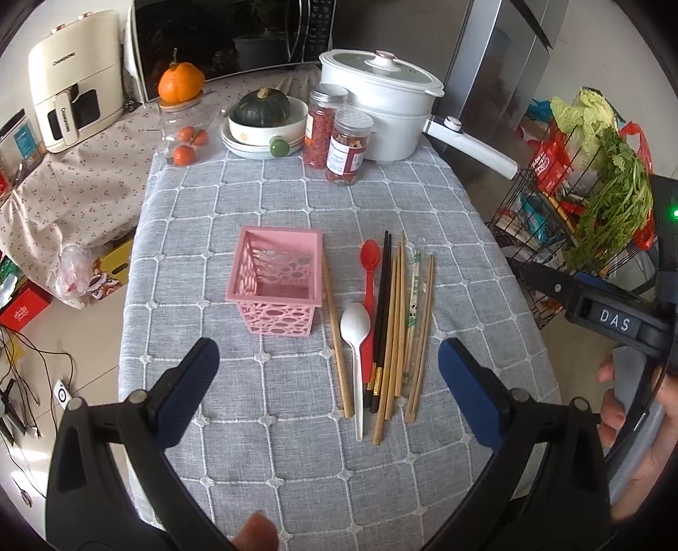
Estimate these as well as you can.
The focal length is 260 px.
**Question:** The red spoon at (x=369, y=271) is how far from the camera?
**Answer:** 0.327 m

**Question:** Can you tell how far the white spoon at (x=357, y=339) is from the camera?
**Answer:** 0.274 m

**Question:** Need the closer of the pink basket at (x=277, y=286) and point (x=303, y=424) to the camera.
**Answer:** point (x=303, y=424)

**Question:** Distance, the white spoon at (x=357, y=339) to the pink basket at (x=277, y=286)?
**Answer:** 0.112 m

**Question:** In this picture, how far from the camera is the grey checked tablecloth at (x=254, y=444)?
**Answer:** 0.207 m

